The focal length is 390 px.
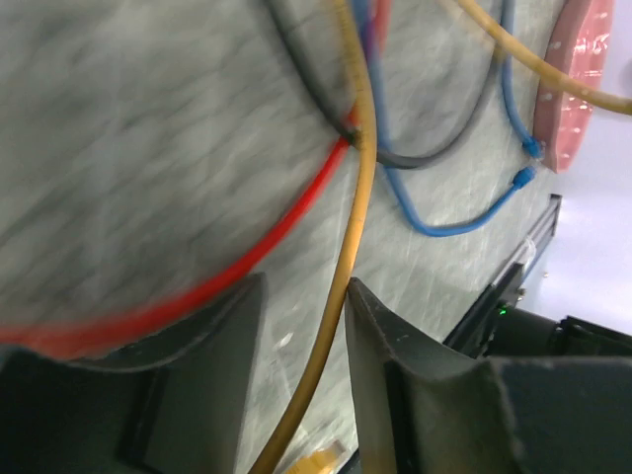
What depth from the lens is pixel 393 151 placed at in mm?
203

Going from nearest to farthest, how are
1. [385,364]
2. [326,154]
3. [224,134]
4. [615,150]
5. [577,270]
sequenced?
[385,364], [224,134], [326,154], [615,150], [577,270]

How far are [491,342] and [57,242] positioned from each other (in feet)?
1.364

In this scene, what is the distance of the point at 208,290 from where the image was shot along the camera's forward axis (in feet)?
0.444

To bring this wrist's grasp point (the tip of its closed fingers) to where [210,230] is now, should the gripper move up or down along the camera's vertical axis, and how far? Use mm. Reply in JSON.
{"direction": "up", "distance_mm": 21}

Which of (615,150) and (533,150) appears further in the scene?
(615,150)

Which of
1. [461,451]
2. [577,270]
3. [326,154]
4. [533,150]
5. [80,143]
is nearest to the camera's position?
[461,451]

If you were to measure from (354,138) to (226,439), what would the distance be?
12.7cm

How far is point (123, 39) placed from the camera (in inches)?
3.77

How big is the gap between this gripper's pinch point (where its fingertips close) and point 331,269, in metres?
0.041

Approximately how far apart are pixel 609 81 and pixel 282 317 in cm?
55.7

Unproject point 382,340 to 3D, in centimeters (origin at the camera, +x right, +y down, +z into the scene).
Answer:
(1.5, 2.2, 8.6)

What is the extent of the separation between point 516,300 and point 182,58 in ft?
1.660

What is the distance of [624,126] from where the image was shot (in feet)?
1.640

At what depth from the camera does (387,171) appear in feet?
0.666

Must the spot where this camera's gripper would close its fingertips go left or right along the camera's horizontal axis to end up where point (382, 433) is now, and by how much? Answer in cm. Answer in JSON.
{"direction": "right", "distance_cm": 1.8}

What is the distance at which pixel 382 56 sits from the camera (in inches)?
6.92

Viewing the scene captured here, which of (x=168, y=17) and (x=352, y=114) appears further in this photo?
(x=352, y=114)

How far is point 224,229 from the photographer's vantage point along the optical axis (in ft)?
0.439

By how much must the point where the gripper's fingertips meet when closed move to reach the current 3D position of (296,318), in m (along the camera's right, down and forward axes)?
(-0.002, 0.018, 0.028)

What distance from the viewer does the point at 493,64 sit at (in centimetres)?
27.4

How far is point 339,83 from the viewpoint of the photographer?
15.9 cm

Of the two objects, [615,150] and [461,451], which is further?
[615,150]

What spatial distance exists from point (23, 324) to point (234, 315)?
52 millimetres

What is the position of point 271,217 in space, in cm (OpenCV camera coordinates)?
(-1.7, -0.8, 14.9)

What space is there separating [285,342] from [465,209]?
19.8 centimetres

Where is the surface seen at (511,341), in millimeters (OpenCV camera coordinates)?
(203, 105, 397)
